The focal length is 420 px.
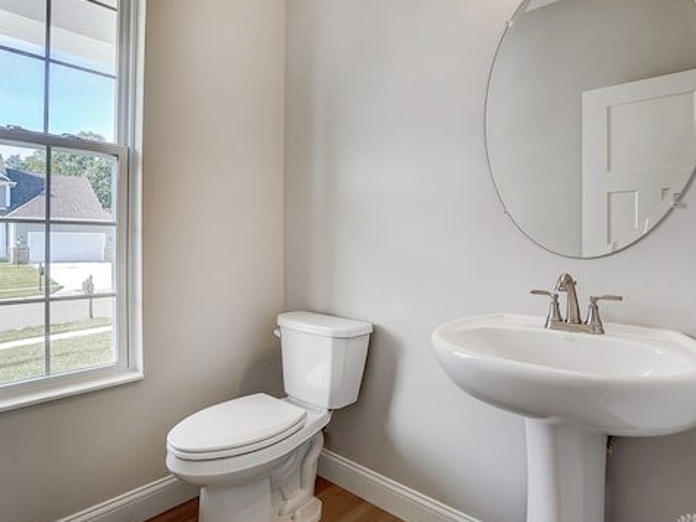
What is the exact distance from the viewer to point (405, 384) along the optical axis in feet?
5.67

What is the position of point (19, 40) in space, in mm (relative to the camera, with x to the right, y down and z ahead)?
(-1117, -755, 1454)

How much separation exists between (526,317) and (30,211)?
1.71 meters

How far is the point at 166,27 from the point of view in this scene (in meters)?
1.72

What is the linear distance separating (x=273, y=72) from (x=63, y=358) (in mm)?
1532

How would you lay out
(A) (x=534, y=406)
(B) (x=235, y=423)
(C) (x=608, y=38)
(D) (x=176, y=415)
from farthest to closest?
(D) (x=176, y=415) > (B) (x=235, y=423) > (C) (x=608, y=38) > (A) (x=534, y=406)

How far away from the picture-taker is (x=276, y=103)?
211 cm

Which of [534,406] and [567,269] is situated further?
[567,269]

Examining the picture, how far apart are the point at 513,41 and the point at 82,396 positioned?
77.2 inches

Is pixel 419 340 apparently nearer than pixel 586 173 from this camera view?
No

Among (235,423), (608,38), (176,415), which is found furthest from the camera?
(176,415)

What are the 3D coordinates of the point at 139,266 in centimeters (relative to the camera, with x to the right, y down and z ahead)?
(-82, 2, 171)

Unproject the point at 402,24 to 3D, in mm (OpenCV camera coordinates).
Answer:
(220, -954, 1653)

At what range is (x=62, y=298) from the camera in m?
1.59

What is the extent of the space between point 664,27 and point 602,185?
17.7 inches

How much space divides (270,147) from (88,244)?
35.5 inches

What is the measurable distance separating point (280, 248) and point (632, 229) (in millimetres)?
1526

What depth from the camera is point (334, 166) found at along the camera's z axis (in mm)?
1930

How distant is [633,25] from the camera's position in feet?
3.81

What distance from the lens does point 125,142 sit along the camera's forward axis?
5.60 feet

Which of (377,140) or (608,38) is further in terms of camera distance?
(377,140)

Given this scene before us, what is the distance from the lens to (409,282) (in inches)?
66.3

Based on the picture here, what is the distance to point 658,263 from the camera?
3.77ft
